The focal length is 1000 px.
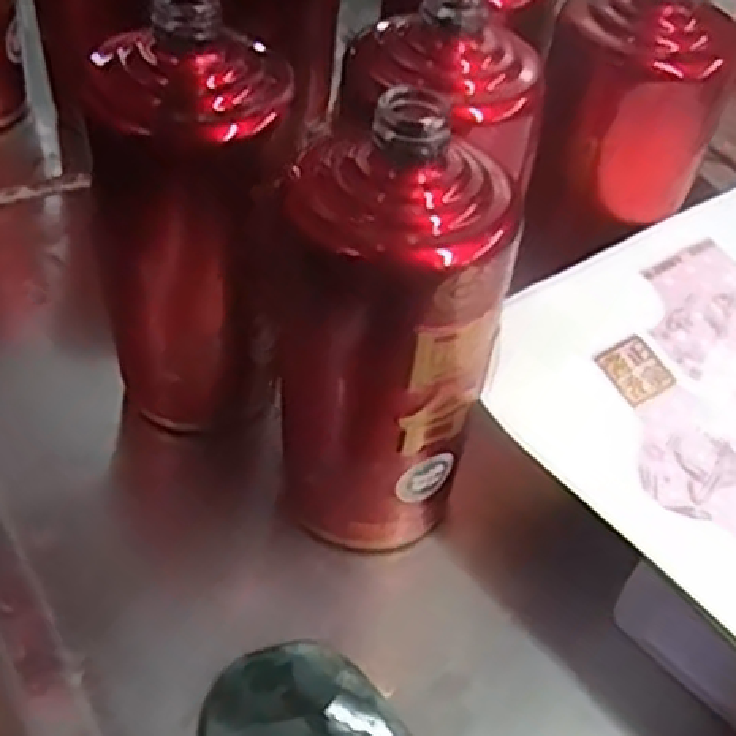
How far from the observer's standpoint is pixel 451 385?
37.0 centimetres

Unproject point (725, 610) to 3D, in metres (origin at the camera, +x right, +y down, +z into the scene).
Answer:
(0.133, 0.090, 0.367)

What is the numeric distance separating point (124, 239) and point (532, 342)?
0.182 m

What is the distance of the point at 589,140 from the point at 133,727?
12.80 inches

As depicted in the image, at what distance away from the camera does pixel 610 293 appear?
1.521 ft

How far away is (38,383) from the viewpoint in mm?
664

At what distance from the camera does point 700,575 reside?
37.7 cm

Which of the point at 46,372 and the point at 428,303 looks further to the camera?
the point at 46,372

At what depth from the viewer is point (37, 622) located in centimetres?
39.6

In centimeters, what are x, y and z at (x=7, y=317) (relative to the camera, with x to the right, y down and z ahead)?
(-22.7, -3.2, 63.4)

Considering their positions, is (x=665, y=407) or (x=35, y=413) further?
(x=35, y=413)

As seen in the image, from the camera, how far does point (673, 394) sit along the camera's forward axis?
0.442 meters

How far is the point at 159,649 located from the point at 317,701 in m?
0.070

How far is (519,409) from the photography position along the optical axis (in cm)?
40.8

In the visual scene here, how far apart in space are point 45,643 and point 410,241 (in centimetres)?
21.3

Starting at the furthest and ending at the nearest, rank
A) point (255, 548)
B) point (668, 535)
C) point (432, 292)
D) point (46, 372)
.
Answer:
1. point (46, 372)
2. point (255, 548)
3. point (668, 535)
4. point (432, 292)

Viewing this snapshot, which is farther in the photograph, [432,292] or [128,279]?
[128,279]

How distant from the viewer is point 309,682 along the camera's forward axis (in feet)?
1.249

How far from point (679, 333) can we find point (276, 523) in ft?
0.667

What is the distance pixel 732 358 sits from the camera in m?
0.465

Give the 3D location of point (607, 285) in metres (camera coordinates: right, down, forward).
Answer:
(0.111, -0.038, 0.466)

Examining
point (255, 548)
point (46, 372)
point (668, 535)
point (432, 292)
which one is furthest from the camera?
point (46, 372)

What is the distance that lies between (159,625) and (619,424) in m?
0.208
